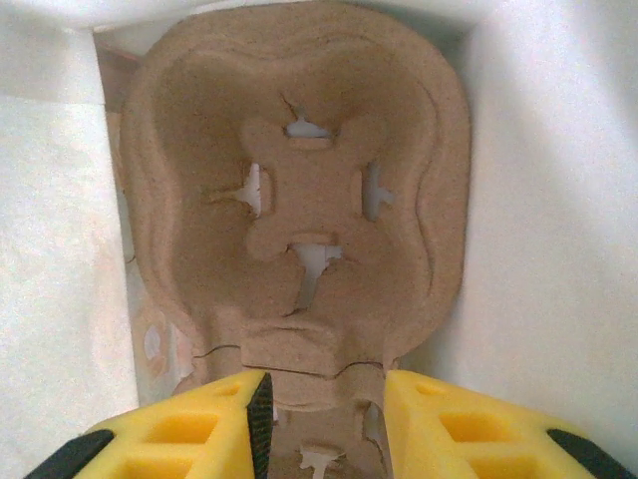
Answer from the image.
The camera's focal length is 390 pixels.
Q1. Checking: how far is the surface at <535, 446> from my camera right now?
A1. about 5.7 cm

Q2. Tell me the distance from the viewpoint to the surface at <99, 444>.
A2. about 5.9 cm

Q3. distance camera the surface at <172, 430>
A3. about 7.0 cm

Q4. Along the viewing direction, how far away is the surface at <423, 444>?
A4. about 6.0 cm

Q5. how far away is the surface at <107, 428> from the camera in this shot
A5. about 6.4 cm

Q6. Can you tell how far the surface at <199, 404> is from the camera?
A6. about 7.2 cm

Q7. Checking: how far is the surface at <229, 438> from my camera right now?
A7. about 6.1 cm

